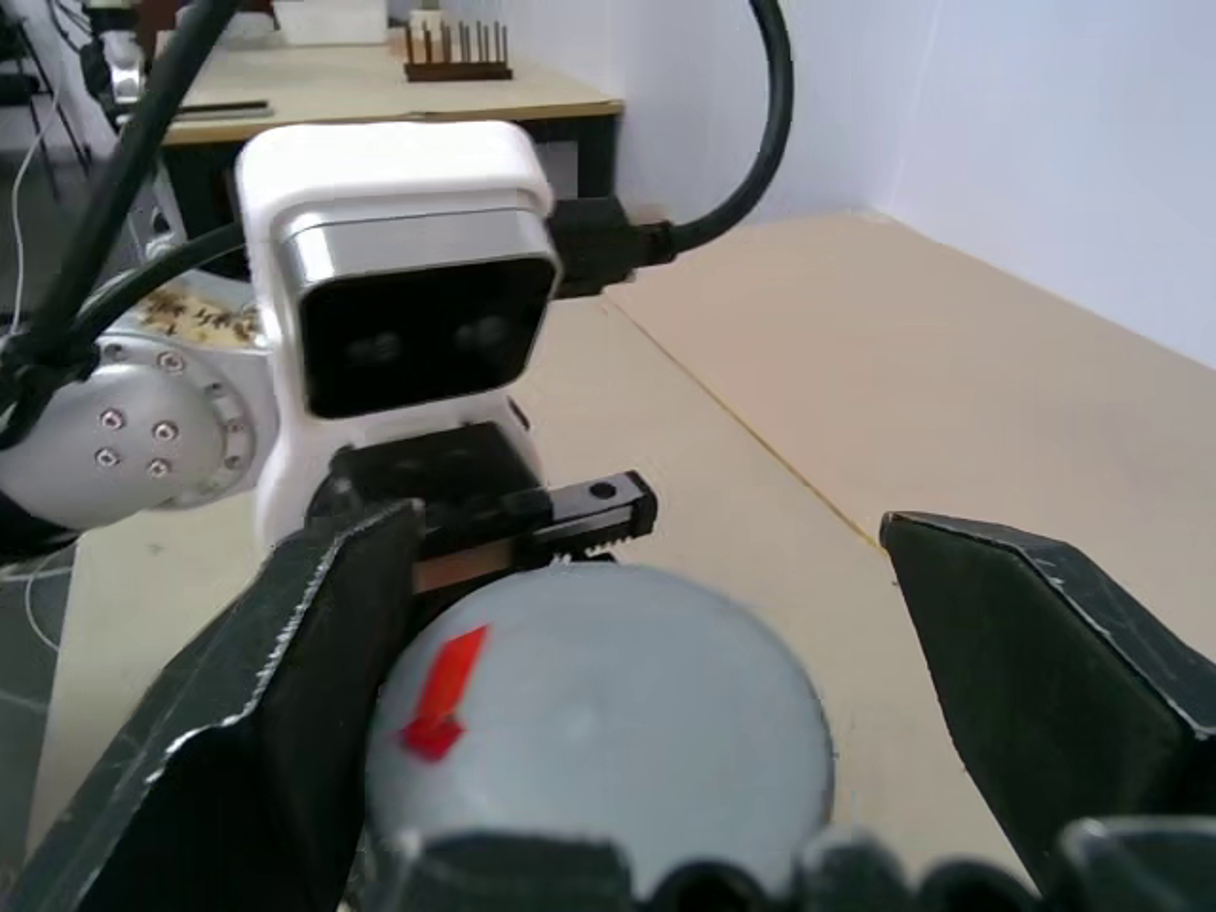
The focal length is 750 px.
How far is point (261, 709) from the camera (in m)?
0.058
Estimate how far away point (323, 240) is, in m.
0.108
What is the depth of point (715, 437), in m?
0.469
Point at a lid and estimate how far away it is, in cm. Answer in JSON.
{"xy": [608, 732], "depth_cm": 7.6}
